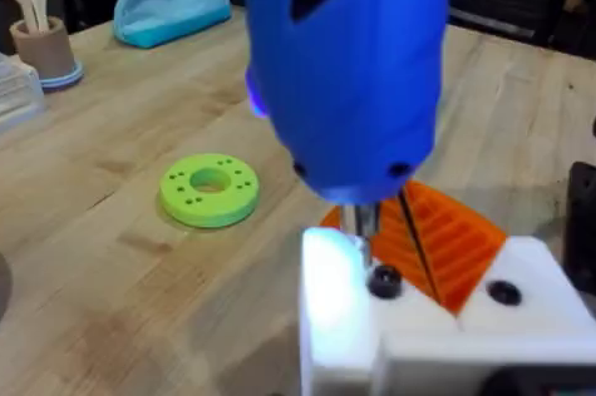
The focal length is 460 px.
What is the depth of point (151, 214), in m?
0.403
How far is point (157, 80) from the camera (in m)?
0.600
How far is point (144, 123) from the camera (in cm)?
51.6
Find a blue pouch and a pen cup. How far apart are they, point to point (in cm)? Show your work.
Blue pouch: pixel (173, 1), depth ≈ 69.3 cm
Pen cup: pixel (44, 49), depth ≈ 52.8 cm
Gap across the image ≈ 16.1 cm
Depth gap = 69.3 - 52.8 = 16.5 cm
Total distance = √(gap across the image² + depth gap²) = √(16.1² + 16.5²) = 23.1 cm
